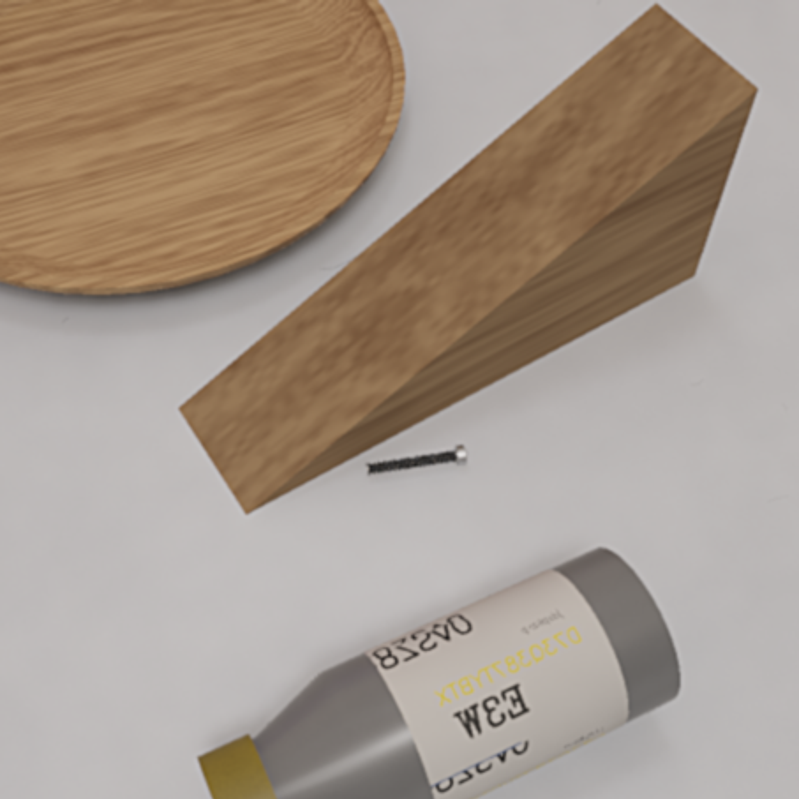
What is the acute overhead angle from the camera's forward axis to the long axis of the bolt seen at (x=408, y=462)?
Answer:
approx. 79 deg
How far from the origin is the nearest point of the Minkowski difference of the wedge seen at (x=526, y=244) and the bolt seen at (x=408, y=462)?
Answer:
approx. 0.5 centimetres
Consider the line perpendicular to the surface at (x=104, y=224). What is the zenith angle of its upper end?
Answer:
approx. 0 deg
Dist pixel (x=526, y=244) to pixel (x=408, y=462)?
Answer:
approx. 7.2 centimetres
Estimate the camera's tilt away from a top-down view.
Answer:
approx. 34 deg
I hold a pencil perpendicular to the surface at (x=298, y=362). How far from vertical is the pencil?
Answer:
approx. 25 deg
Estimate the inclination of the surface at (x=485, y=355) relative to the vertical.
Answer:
approx. 0 deg
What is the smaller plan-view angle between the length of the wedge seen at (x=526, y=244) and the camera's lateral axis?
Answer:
approx. 33 deg
